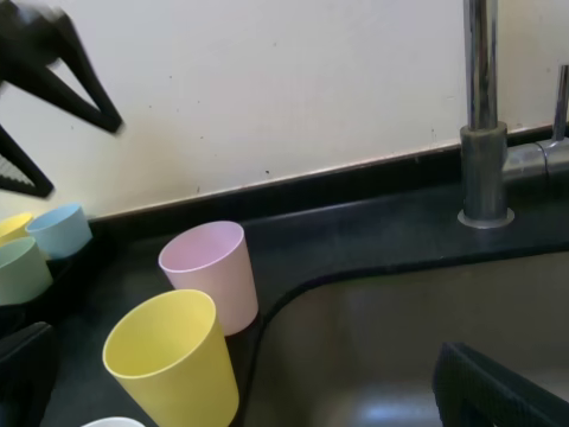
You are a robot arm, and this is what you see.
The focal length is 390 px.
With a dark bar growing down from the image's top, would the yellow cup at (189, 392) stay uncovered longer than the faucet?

yes

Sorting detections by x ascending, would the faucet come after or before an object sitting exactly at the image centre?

after

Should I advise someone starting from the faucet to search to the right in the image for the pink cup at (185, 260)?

no

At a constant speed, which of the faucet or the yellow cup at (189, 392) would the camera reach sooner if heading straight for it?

the yellow cup

